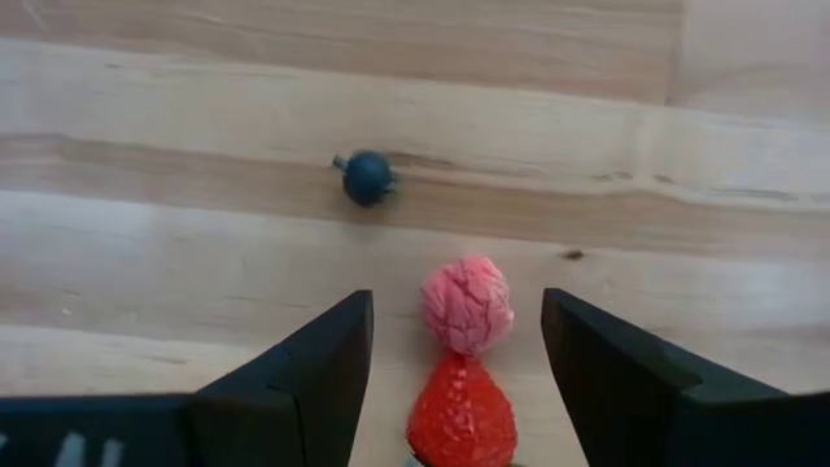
With the gripper opened to 0.025 m, will the small dark blue berry fit between the fingers? (yes/no)
Yes
What's the camera's distance to the strawberry? Report lengths in meters.
0.115 m
Distance of the small dark blue berry at [367, 173] relative to the strawberry at [462, 427]? Report lengths in meters.
0.075 m
Along the viewing direction, how far away is the small dark blue berry? Report lengths in meters.
0.120 m
